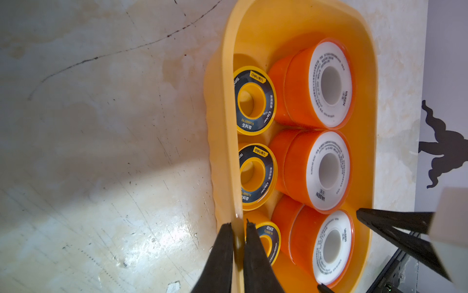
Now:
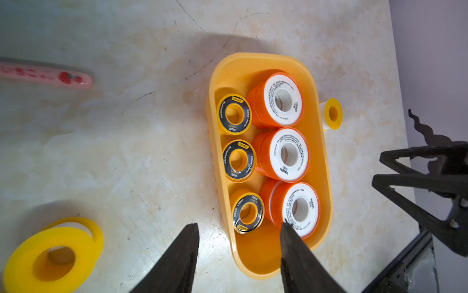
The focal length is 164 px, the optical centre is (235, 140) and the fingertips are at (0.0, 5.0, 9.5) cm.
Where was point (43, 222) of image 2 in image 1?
out of view
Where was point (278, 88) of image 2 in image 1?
[326, 65]
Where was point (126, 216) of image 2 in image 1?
[57, 290]
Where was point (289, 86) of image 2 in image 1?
[340, 63]
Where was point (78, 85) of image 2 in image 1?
out of view
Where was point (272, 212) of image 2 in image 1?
[294, 249]
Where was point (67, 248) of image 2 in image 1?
out of view
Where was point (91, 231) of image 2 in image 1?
out of view
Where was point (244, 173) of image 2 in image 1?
[258, 193]
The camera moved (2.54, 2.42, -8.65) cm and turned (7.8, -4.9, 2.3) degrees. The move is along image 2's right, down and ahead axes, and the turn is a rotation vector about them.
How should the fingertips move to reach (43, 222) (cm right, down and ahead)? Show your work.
Same point in image 1: out of view, so can't triangulate
Depth ~ 15.4 cm
Right of the camera ~ -18.1 cm
Down from the camera ~ 7.2 cm
Offset = (right, down, depth) - fingertips = (-18.1, 7.2, 15.4) - (0.0, 5.0, 9.5) = (-18.1, 2.2, 5.9) cm
If I closed now, would that point be between the fingertips? no
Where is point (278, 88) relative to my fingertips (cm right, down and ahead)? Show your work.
Same point in image 1: (326, 65)
Lens distortion: small
With the camera's turn undone = (326, 65) rotated by (-7.8, 4.9, -2.3) degrees = (337, 84)
Shift in x = 337 - 278 = 59 px
Pixels from centre = 337 - 235 = 102 px
Depth = (focal length * move right - pixels from centre * move ahead) / shift = (164 * 2.54 - 102 * (-8.65)) / 59 = (416.56 - (-882.3)) / 59 = 1298.86 / 59 = 22.0 cm
Right of the camera ~ 5.7 cm
Down from the camera ~ -6.5 cm
Offset = (right, down, depth) - fingertips = (5.7, -6.5, 22.0) - (0.0, 5.0, 9.5) = (5.7, -11.5, 12.5) cm
If I closed now, would that point be between the fingertips? no
